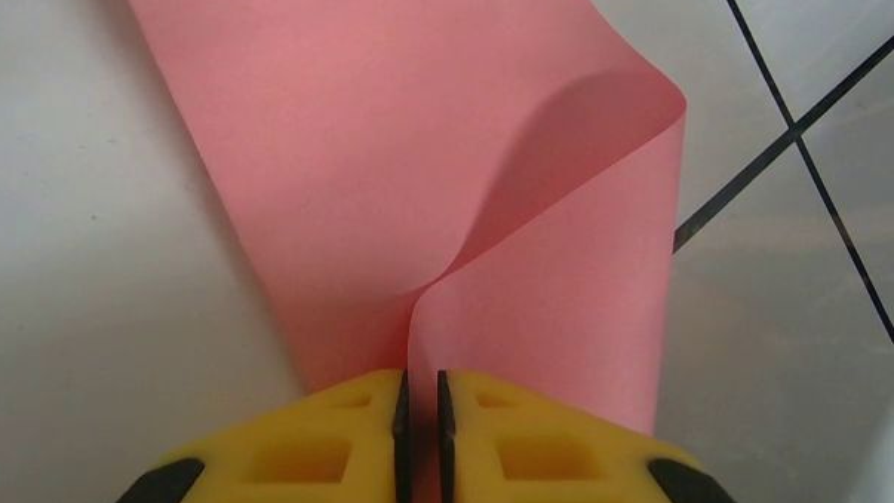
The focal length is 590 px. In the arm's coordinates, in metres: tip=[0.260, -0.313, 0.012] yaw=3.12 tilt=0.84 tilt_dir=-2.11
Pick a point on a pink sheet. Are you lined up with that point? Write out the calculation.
Pink sheet: pixel (441, 152)
Going straight down, the gripper lands at: (425, 395)
Offset right in the image ~ 0.003 m
Offset up in the image ~ 0.041 m
Image right, in the arm's axes = (cos(yaw), sin(yaw)) = (cos(3.12), sin(3.12)) = (-1.000, 0.022)
Image up, in the arm's axes = (-sin(yaw), cos(yaw)) = (-0.022, -1.000)
Move = offset right * image right + offset up * image up = 0.003 * (-1.000, 0.022) + 0.041 * (-0.022, -1.000) = (-0.004, -0.041) m
New position = tip + move = (0.260, -0.313) + (-0.004, -0.041) = (0.256, -0.354) m
Length of the move = sqrt((-0.004)**2 + (-0.041)**2) = 0.041 m
Lined up (within 0.02 m)? 0.041 >= 0.02, so no
